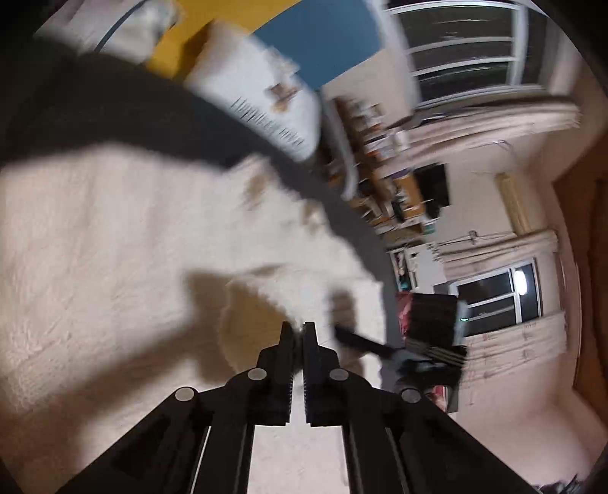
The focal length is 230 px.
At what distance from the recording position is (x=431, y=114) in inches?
45.68

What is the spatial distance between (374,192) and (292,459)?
4.772 feet

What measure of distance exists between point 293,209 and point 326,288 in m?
0.099

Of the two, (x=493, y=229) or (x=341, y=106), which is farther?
(x=493, y=229)

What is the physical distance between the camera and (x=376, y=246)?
2.082 ft

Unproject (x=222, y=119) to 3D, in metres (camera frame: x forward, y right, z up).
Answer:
(0.207, -0.084, 0.158)

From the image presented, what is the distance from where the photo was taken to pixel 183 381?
0.104 m

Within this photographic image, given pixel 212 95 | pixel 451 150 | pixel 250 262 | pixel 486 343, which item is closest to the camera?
pixel 250 262

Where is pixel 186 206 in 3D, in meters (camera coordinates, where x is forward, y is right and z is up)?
(0.136, -0.074, 0.038)

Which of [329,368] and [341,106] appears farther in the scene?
[341,106]

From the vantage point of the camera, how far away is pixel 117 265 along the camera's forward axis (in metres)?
0.088

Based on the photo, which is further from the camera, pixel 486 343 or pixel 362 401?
pixel 486 343

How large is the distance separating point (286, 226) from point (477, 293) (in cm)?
318.3

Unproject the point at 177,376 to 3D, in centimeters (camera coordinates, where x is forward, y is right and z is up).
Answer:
(10.2, -6.6, -6.0)

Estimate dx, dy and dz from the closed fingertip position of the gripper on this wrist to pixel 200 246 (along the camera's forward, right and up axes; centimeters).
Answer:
(0.7, -6.2, 4.6)

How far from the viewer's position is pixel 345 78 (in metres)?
0.904

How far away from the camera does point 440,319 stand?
235 mm

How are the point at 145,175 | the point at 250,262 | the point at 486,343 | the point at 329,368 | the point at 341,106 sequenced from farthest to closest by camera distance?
the point at 486,343, the point at 341,106, the point at 250,262, the point at 145,175, the point at 329,368

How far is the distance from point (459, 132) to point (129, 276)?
1824 millimetres

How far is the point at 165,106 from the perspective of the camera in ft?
0.465

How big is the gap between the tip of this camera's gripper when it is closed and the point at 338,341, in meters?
0.152

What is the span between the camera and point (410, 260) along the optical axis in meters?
2.578

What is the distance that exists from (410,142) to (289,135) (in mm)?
1165

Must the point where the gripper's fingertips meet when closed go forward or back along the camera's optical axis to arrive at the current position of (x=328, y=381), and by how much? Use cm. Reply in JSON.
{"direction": "back", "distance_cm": 5.3}

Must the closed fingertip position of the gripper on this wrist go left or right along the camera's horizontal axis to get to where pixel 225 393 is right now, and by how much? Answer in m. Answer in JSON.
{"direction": "left", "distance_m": 0.025}

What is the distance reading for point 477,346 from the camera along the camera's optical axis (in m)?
2.213
